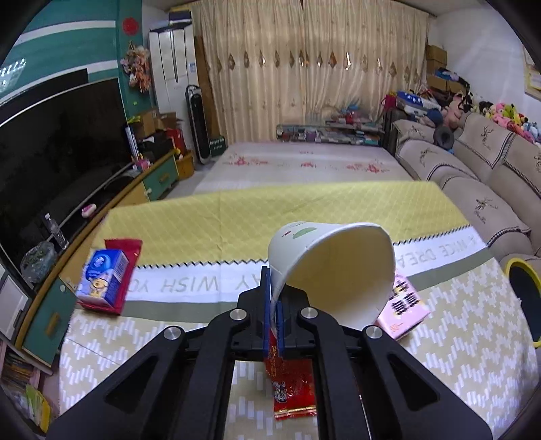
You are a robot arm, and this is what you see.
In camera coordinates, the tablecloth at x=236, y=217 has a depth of 26.1 cm.
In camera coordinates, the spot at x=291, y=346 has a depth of 6.0 cm.
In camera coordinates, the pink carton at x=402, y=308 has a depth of 12.2 cm.
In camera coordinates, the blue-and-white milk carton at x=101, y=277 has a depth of 16.8 cm.
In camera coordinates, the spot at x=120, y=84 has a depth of 127.2 cm.
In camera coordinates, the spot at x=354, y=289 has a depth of 12.4 cm.
